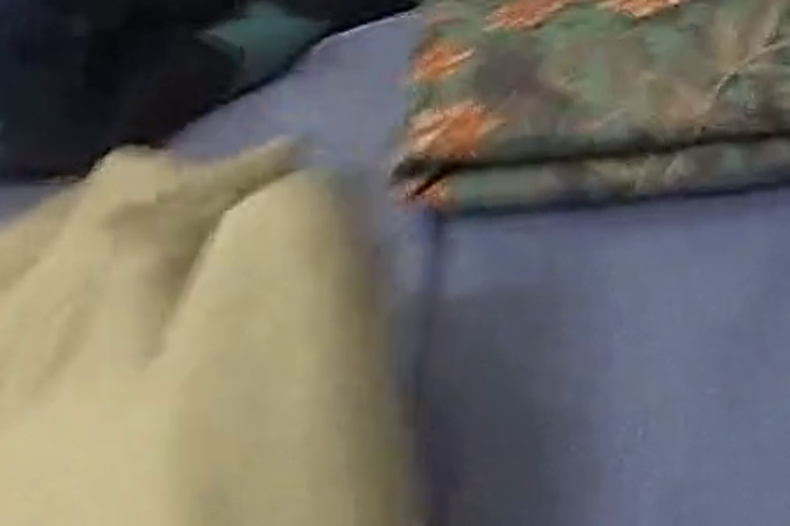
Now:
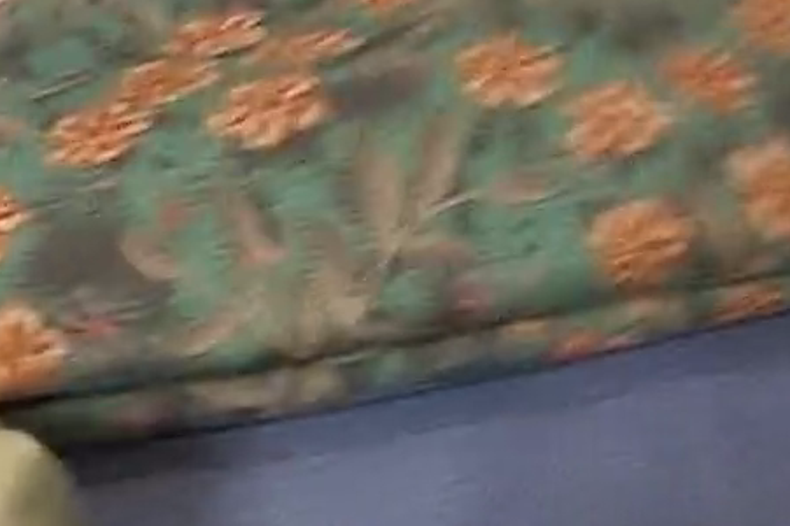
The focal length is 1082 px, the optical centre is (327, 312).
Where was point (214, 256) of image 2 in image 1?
[606, 77]
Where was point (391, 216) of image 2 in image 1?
[731, 53]
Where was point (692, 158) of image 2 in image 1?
out of view
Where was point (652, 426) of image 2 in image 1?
out of view
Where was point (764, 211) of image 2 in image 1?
out of view
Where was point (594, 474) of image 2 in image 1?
out of view
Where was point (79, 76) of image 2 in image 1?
out of view
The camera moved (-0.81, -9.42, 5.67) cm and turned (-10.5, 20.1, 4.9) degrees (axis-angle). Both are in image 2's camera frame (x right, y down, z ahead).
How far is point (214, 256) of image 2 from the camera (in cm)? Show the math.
In image 1: (606, 77)
Lens distortion: too large to triangulate
Estimated depth ≈ 18.4 cm
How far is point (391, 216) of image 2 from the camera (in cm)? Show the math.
In image 1: (731, 53)
Lens distortion: too large to triangulate
Estimated depth ≈ 18.5 cm
